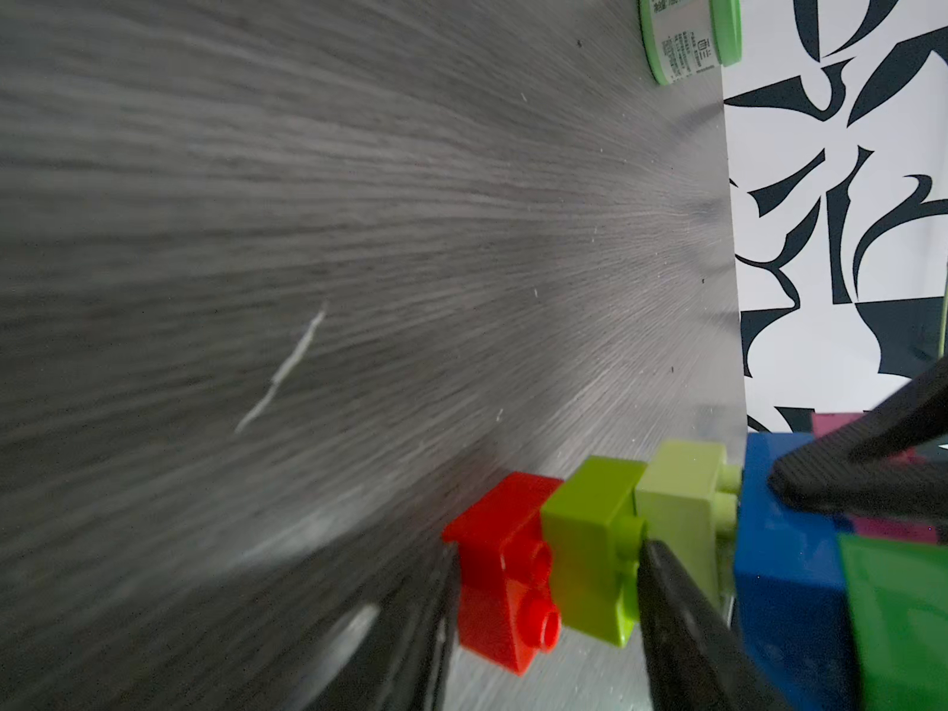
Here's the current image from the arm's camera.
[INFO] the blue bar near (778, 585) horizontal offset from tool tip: 4.7 cm right
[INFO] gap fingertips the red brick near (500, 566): 1.5 cm
